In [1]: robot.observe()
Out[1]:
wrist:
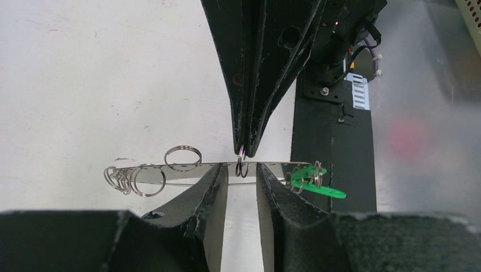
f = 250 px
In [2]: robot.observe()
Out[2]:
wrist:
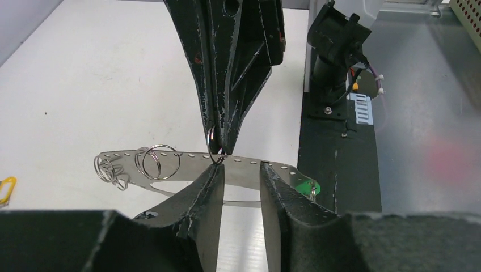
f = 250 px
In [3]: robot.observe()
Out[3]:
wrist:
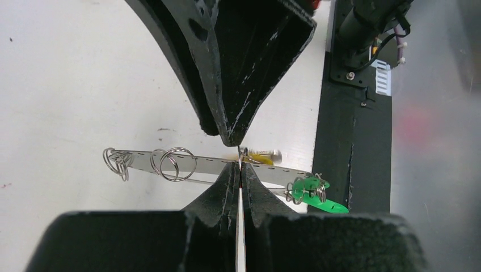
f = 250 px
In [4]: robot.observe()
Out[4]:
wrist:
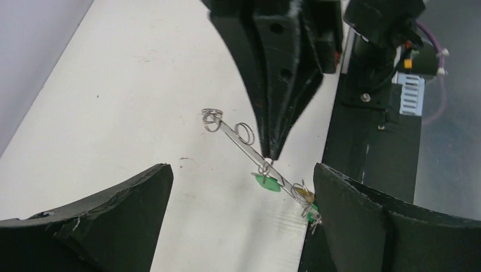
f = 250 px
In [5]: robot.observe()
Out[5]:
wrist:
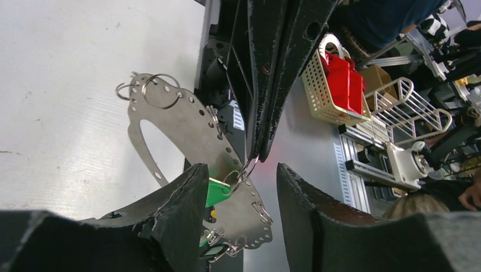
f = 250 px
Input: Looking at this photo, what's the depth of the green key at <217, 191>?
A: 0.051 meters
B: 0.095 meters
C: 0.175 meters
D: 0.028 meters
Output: C
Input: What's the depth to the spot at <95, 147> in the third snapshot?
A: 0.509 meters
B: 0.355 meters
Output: B
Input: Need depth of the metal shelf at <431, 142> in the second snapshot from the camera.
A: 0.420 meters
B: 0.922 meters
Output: A
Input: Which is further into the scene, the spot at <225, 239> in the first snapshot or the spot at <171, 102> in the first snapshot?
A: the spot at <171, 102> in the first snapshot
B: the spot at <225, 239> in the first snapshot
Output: A
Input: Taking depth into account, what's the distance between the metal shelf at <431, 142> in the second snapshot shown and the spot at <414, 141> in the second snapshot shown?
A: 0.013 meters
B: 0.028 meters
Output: B
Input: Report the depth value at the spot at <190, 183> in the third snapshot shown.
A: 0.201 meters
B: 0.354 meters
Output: B
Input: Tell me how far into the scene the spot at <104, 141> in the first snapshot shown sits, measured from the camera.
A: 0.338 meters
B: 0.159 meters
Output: A
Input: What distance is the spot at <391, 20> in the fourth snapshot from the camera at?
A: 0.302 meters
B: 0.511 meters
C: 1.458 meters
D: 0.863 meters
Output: A
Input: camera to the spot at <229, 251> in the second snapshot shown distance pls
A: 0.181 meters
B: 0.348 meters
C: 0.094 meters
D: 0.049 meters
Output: B
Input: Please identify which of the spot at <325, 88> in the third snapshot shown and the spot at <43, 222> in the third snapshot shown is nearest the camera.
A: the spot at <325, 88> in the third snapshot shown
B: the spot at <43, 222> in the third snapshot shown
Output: B
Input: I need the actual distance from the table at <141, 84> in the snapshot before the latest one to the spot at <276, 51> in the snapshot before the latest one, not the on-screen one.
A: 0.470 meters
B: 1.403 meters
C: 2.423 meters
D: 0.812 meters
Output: A
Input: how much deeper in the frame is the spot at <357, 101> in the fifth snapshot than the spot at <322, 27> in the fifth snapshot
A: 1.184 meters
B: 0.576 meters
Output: B
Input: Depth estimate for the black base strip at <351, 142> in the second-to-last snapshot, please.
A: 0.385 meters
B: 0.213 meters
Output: A
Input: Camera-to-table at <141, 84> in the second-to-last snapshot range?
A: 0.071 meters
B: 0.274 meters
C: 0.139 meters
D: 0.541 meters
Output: D
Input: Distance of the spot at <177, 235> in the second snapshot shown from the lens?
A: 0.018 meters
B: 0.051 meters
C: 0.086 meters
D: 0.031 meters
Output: B
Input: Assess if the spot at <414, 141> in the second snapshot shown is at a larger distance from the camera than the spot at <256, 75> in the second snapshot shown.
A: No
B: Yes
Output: B
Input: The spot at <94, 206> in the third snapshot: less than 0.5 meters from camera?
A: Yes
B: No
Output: A
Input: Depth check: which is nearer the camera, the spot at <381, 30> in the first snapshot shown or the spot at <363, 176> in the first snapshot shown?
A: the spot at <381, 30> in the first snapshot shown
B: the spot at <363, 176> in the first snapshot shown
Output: B
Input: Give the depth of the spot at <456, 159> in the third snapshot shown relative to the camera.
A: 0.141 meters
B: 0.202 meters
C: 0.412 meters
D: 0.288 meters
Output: C
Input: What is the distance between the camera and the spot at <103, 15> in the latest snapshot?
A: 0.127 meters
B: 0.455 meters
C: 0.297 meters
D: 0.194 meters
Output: B
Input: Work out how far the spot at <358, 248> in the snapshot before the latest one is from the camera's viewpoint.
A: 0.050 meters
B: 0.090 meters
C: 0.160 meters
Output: B
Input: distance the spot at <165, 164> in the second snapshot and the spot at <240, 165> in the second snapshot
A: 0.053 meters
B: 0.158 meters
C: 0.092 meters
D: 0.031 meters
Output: A
